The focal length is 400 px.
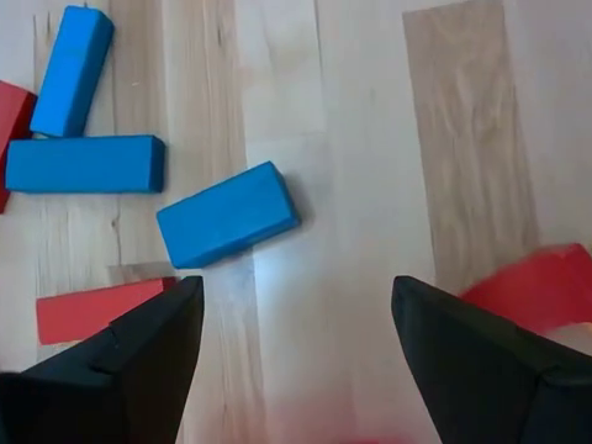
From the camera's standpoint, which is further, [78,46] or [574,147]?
[78,46]

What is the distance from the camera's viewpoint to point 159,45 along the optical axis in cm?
22.5

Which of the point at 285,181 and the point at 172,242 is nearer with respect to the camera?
the point at 172,242

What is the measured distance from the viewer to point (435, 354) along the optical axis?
87 mm

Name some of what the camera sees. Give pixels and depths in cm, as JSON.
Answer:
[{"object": "blue block", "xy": [226, 213], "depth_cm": 17.9}]

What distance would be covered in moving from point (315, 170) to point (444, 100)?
71mm

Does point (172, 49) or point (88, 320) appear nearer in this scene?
point (88, 320)

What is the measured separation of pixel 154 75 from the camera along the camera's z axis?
0.223 m

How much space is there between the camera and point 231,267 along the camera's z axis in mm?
206

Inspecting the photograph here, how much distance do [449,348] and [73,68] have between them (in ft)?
0.765

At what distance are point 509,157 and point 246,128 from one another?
0.424 feet

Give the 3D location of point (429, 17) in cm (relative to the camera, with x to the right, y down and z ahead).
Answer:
(6.7, -10.3, 20.7)

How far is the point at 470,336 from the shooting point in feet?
0.246

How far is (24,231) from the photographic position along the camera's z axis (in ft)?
0.734

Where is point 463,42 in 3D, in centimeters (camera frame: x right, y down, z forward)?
(8.2, -8.8, 20.3)

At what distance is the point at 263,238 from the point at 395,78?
0.342 feet

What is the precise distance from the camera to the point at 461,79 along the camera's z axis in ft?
0.660

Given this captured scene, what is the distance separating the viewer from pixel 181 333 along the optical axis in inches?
3.28
